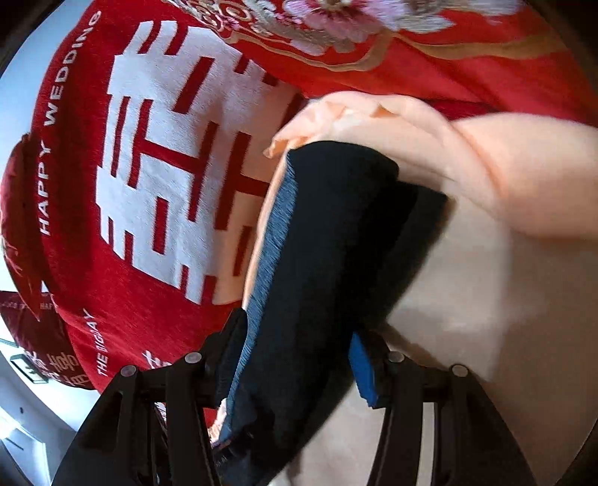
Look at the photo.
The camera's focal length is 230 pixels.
(1) Give the depth of the point at column 126, row 254 relative to the camera. (Unit: centimeters)
Solution: 28.8
(2) Depth reading at the point at column 195, row 151? (Unit: centimeters)
Solution: 23.2
(3) What's the camera depth reading for the point at column 137, row 212? (Unit: centimeters)
Solution: 25.7
(4) From where this photo was taken, how far away is the point at column 461, row 337? (Unit: centimeters)
Solution: 7.1
(5) What depth does the camera see the point at column 216, row 207 at? (Unit: centimeters)
Solution: 26.9
(6) I want to know how far the point at column 126, row 254 is from the point at column 137, row 212. (Unit: centimeters)
Solution: 8.0
(7) Camera-wise, the point at column 452, row 268 or the point at column 141, row 340, which is closer?
Solution: point at column 452, row 268
(8) I'd like to know the distance between the point at column 452, row 268 and the point at column 461, row 337. (Unit: centimeters)
Solution: 3.0
